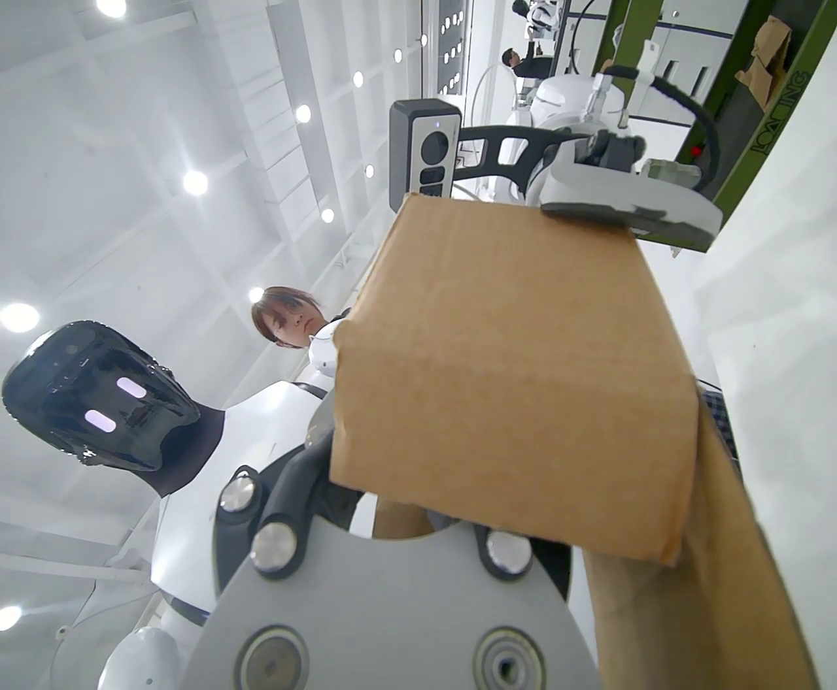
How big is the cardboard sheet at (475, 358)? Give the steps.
Physical size ≈ 7.5 cm
Edge pixels: (339, 326), (696, 411)
Apparent size = √((696 − 339)² + (411 − 326)²) = 367 px
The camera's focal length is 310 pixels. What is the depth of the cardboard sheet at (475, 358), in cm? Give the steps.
Depth = focal length × physical size / apparent size = 310 × 7.5 / 367 = 6.3 cm
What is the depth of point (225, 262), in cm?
379.7
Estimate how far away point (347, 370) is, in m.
0.069
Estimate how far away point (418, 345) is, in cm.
6.7
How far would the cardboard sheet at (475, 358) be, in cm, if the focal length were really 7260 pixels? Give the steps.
Depth = focal length × physical size / apparent size = 7260 × 7.5 / 367 = 148.4 cm
